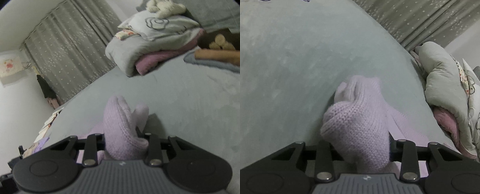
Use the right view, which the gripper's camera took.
Input: How far does the star-patterned curtain at 424,2 lie from the point of view of this shot, in cm? A rough figure will do. Just the number.
Output: 181
Input: Camera-to-folded grey quilt at 444,84 range, in cm? A rough figure will do. Just the number.
Output: 71
Input: As seen in the photo, which lies farther from the camera: the grey bed cover at 287,61 or point 420,70?
Output: point 420,70
